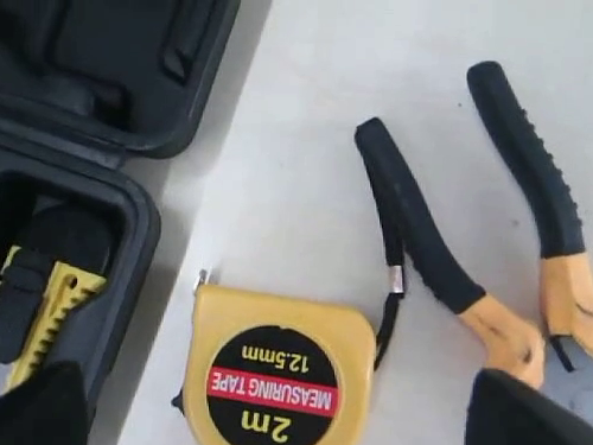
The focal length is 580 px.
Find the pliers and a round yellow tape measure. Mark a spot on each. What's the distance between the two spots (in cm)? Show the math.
Pliers: pixel (571, 368), depth ≈ 18.1 cm
Round yellow tape measure: pixel (278, 388), depth ≈ 18.0 cm
Offset across the image ≈ 9.0 cm
Depth offset = 18.1 − 18.0 = 0.1 cm
Total distance = √(offset across the image² + depth offset²) = √(9.0² + 0.1²) = 9.0 cm
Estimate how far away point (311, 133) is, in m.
0.205
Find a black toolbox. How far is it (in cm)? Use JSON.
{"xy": [27, 97], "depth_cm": 17.9}
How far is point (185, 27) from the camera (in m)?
0.200
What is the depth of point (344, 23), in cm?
20.7
